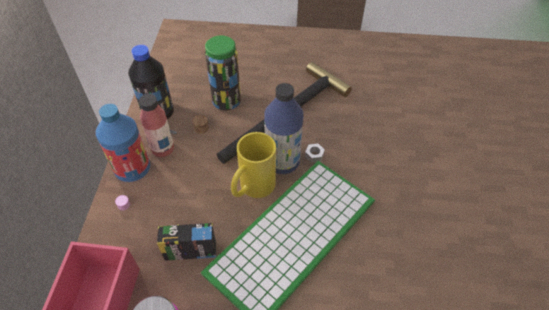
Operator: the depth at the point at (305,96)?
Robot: 95.1 centimetres
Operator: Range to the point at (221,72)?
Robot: 86.7 centimetres
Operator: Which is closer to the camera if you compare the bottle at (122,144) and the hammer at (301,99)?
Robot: the bottle
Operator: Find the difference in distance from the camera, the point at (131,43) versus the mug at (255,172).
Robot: 161.1 centimetres
